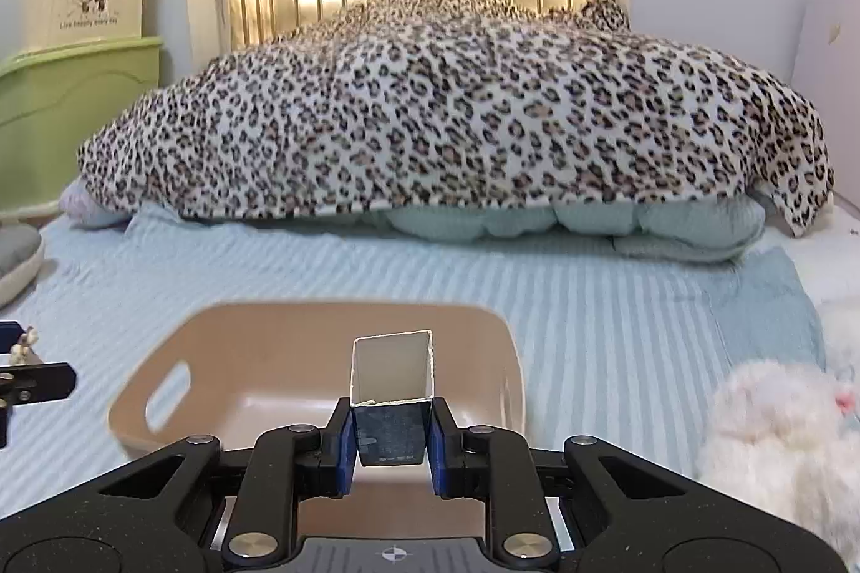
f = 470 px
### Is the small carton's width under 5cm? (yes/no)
yes

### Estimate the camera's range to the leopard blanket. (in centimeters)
Approximately 66.4cm.

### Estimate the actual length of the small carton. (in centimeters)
Estimated 3.5cm.

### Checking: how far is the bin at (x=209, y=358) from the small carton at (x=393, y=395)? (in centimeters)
Estimated: 36.6cm.

